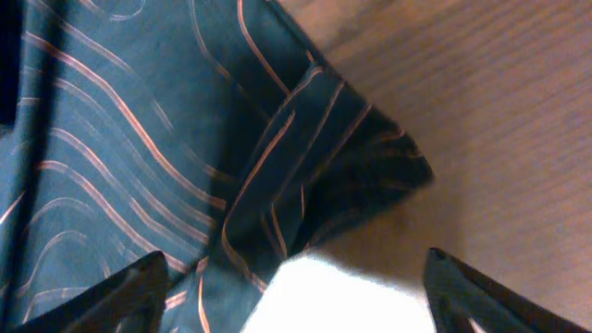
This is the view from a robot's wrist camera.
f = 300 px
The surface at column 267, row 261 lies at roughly 12.2 cm from the camera.
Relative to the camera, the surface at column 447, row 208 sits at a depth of 10.4 cm.
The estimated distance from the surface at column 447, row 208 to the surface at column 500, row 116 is 3.6 cm.
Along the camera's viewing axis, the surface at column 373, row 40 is 10.7 cm out.
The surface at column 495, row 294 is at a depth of 6.8 cm.
